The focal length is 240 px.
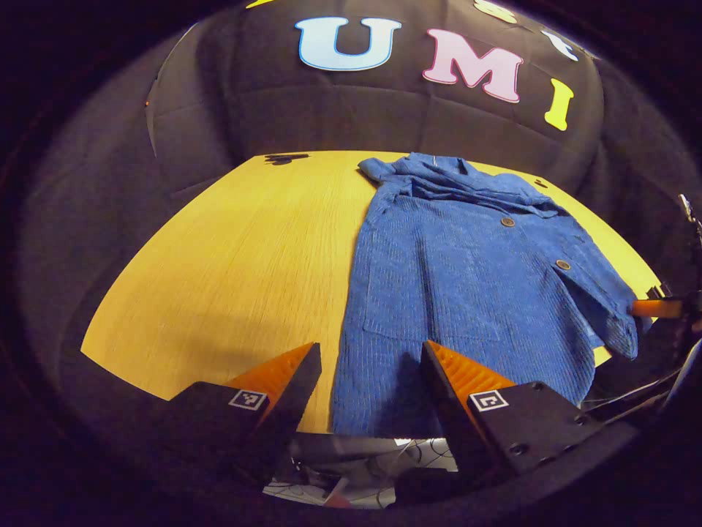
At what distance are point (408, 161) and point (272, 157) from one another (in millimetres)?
448

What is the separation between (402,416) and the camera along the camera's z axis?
0.12 m

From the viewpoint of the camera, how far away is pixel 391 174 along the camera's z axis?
15.24 inches

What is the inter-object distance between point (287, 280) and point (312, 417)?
14.7 cm

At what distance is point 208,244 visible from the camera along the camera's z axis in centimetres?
28.1

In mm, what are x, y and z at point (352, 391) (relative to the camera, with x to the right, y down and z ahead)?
(-1, 101, 141)

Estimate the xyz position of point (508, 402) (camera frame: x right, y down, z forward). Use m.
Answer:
(0.060, 0.062, 0.060)

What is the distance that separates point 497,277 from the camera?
21.8 centimetres

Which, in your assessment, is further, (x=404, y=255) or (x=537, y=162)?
(x=537, y=162)

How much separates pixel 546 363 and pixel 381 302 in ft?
0.56

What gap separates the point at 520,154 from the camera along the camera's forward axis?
629 millimetres

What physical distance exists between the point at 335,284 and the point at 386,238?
0.299 feet

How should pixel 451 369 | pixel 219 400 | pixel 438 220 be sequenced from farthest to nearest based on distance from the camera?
pixel 438 220 → pixel 451 369 → pixel 219 400

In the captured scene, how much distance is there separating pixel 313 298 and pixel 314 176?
35.4cm

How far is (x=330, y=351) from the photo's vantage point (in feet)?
0.55

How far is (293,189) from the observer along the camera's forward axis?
0.41 metres

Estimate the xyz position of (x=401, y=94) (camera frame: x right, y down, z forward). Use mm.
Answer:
(133, -571, 509)

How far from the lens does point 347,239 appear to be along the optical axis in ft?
0.93

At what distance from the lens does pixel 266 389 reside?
9.0cm

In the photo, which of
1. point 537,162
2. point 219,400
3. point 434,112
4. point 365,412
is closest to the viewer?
point 219,400

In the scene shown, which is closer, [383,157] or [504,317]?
[504,317]

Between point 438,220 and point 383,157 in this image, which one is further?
point 383,157

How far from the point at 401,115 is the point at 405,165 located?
38.7cm
